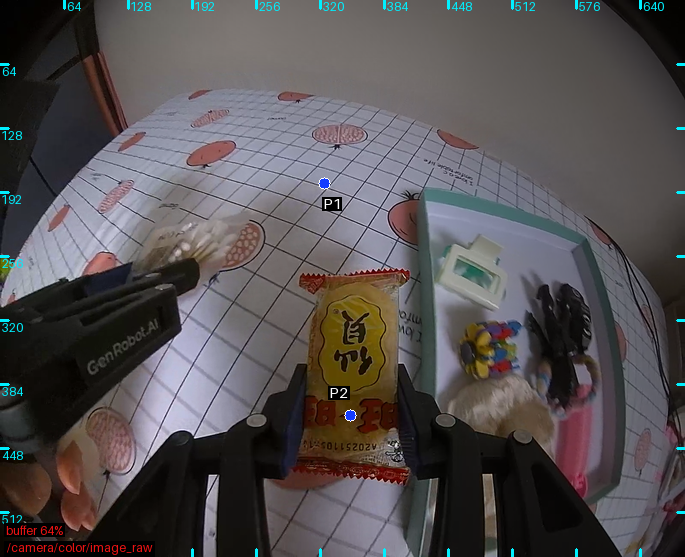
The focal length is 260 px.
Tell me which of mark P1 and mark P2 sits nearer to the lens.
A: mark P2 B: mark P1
A: mark P2
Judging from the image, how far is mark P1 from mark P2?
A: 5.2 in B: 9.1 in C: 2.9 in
B: 9.1 in
